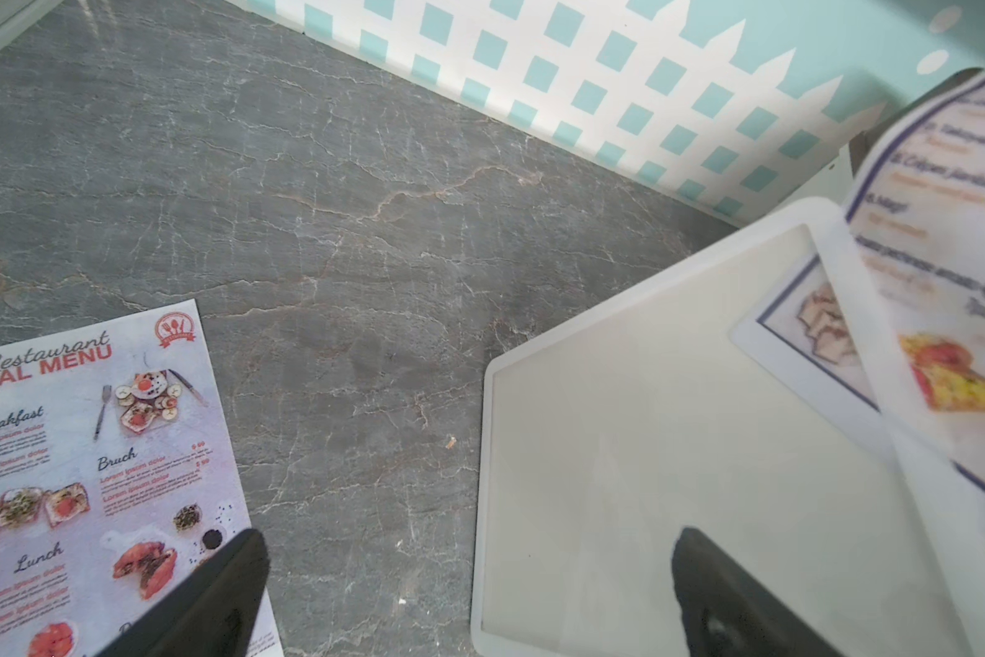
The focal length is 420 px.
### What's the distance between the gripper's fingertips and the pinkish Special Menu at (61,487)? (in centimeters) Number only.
24.1

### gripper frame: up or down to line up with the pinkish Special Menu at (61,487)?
down

